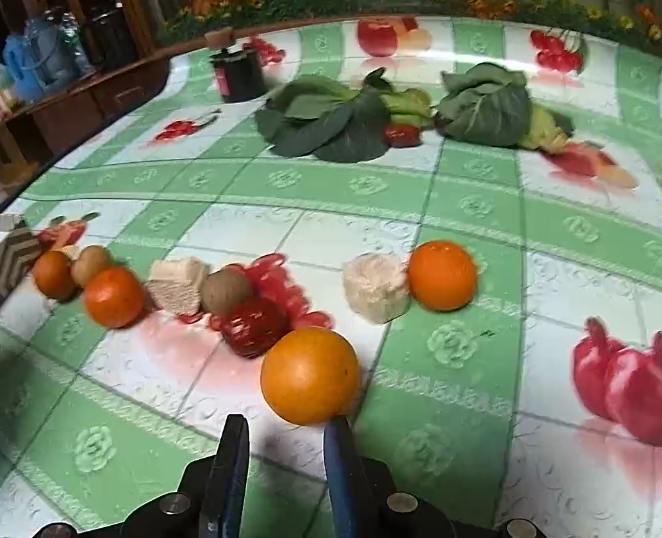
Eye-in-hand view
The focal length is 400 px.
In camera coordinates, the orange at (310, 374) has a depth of 12 cm.
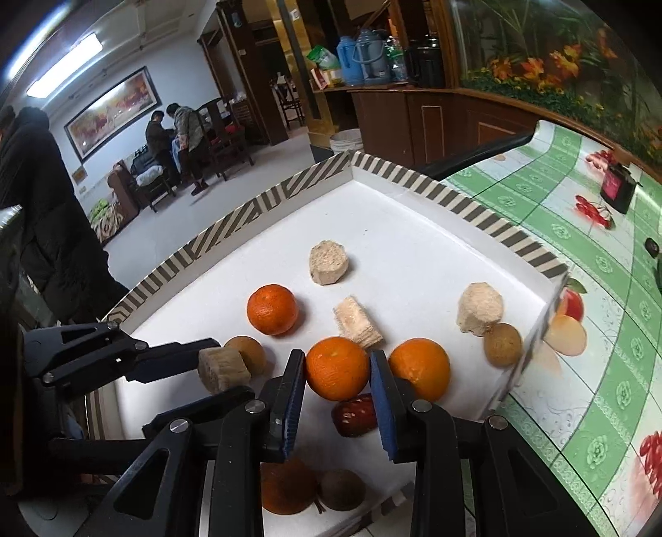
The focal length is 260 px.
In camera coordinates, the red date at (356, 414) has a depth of 11 cm.
